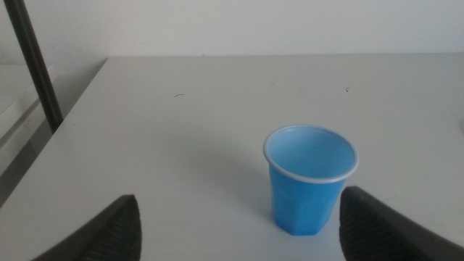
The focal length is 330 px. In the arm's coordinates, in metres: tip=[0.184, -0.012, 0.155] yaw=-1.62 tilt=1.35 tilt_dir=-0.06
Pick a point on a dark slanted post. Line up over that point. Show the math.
Dark slanted post: at (32, 61)
Spot straight below the gripper: below the image
Error right in the image ≈ -0.241 m
Error up in the image ≈ 0.301 m
Image right, in the arm's axes = (cos(yaw), sin(yaw)) = (cos(-1.62), sin(-1.62)) = (-0.049, -0.999)
Image up, in the arm's axes = (-sin(yaw), cos(yaw)) = (0.999, -0.049)
Move = error right × image right + error up × image up = -0.241 × (-0.049, -0.999) + 0.301 × (0.999, -0.049) = (0.313, 0.226) m
Target = tip + move = (0.184, -0.012) + (0.313, 0.226) = (0.497, 0.214) m
Length of the move = √(0.313² + 0.226²) = 0.386 m
Lined up already (within 0.02 m)? 0.386 ≥ 0.02, so no
